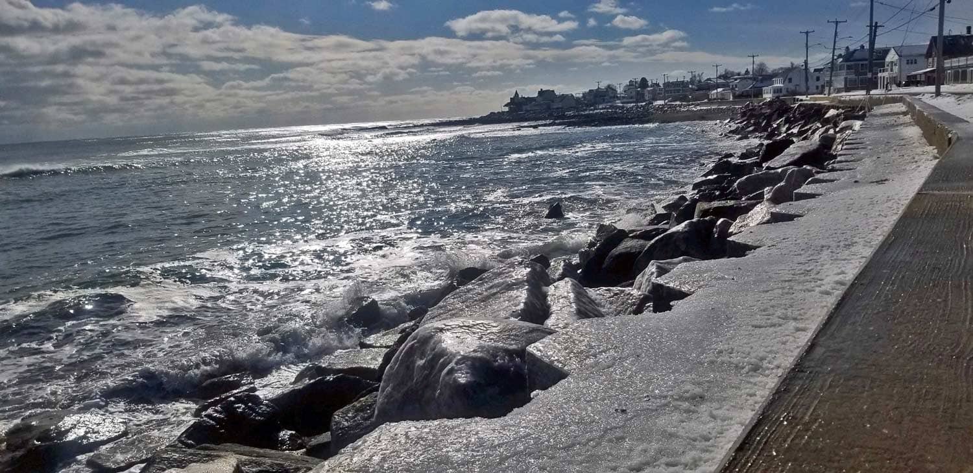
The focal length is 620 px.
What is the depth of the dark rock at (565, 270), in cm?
705.1
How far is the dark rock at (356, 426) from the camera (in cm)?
346.9
